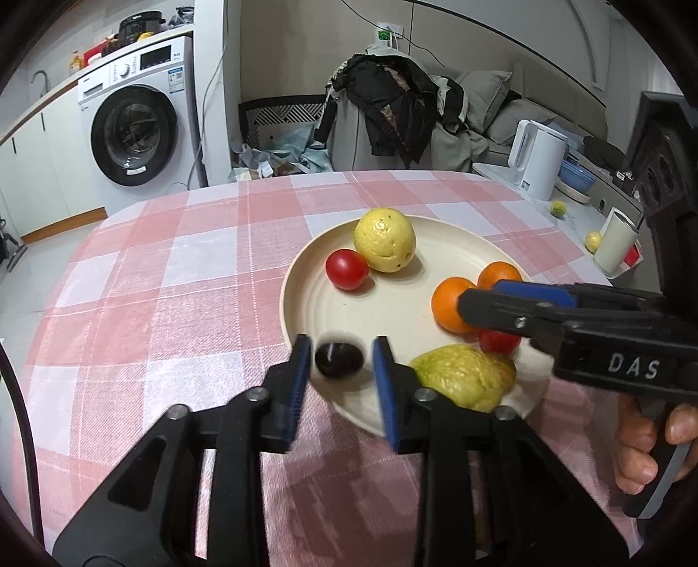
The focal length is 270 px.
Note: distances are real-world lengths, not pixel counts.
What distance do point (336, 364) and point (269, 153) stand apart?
1.30 meters

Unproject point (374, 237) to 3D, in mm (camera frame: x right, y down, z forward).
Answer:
(24, -26, 189)

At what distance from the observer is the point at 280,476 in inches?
4.15

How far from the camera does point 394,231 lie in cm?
18.6

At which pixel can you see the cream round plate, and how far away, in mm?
(306,301), 181 mm

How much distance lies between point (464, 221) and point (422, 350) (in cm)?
19.6

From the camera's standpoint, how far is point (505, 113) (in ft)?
3.65

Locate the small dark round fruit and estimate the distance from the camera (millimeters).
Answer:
[339, 359], 112 millimeters

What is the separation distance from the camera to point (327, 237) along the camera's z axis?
0.21 meters

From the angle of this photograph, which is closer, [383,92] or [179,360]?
[179,360]

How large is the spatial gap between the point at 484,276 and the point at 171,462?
8.07 inches

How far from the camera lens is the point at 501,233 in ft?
0.92

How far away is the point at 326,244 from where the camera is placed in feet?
0.69

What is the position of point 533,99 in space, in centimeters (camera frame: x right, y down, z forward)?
(154.4, -139.3, 138.9)

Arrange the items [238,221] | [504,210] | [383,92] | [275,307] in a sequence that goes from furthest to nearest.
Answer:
[383,92] → [504,210] → [238,221] → [275,307]

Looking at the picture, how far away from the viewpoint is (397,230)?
0.19 meters

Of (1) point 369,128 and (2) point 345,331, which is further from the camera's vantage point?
(1) point 369,128

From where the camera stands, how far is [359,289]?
0.20 m

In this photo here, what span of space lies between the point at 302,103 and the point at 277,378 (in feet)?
5.52
